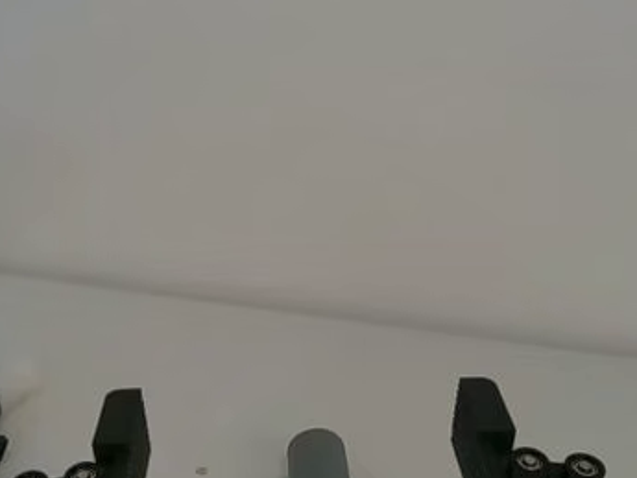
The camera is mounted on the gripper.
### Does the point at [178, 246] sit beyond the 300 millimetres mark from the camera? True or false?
True.

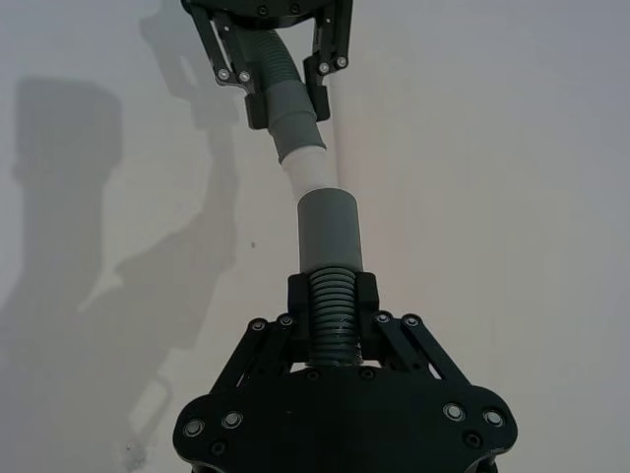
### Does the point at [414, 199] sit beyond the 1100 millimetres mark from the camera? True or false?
False.

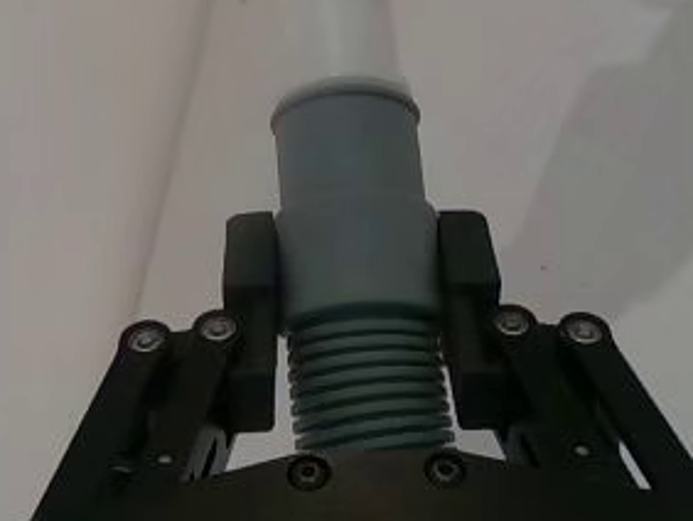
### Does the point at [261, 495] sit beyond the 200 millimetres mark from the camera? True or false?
False.

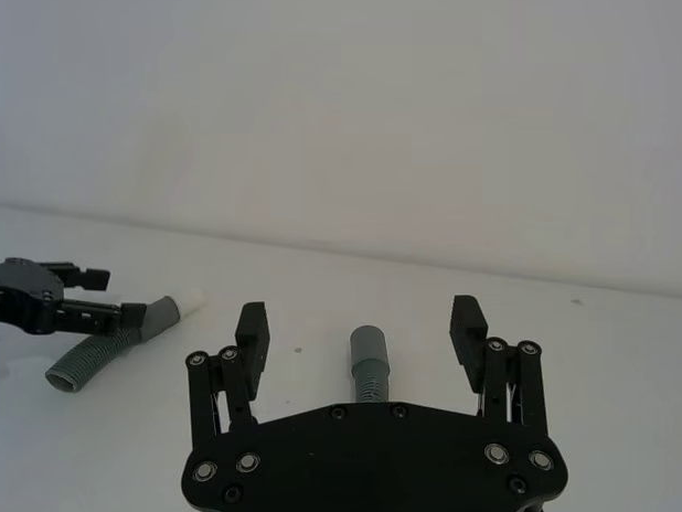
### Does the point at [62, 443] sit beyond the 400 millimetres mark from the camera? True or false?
False.

